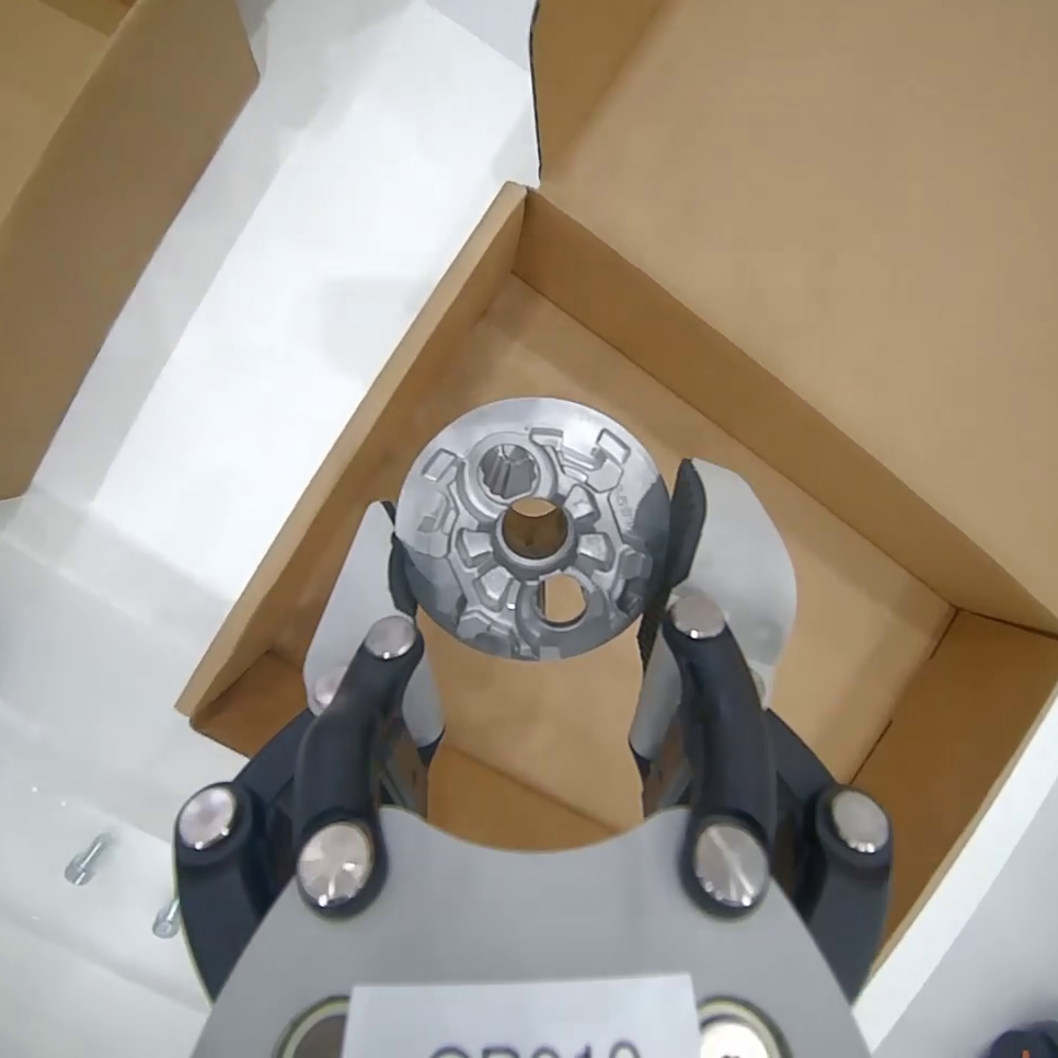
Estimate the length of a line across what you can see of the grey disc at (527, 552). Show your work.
Physical size ~ 5.7 cm
Endpoints: (514, 658), (547, 398)
Size in the image = sqrt((547 - 514)**2 + (658 - 398)**2) = 262 px
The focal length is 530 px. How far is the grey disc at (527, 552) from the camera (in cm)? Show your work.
Distance from the camera = focal length * physical size / size in the image = 530 * 5.7 / 262 = 11.5 cm
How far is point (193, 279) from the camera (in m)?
0.215
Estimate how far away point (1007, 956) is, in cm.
108.1
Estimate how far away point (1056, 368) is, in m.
0.182
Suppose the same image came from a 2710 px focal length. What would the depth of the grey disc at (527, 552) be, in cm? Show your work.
Distance from the camera = focal length * physical size / size in the image = 2710 * 5.7 / 262 = 59.0 cm
